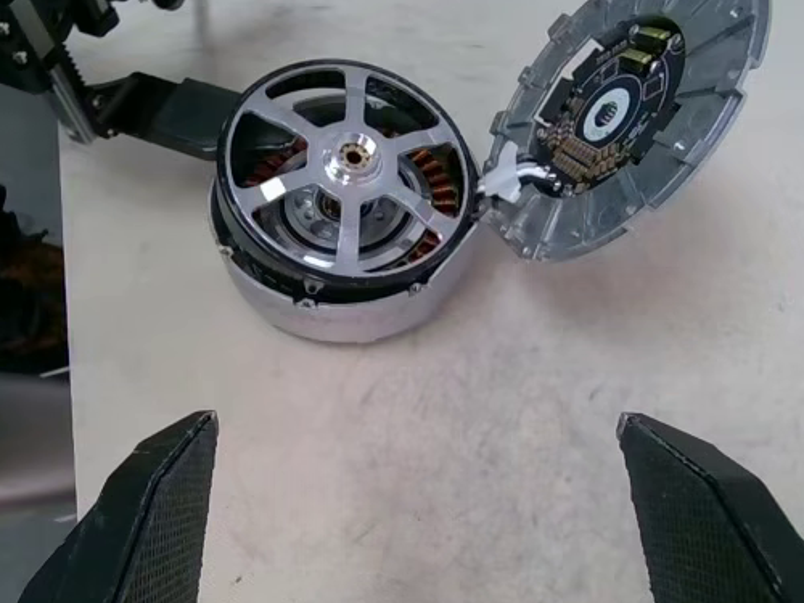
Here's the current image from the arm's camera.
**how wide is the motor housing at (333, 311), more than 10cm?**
no

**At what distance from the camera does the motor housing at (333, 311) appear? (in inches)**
7.8in

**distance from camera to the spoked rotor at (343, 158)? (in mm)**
201mm

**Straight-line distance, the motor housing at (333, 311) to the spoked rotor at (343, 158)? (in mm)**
49mm

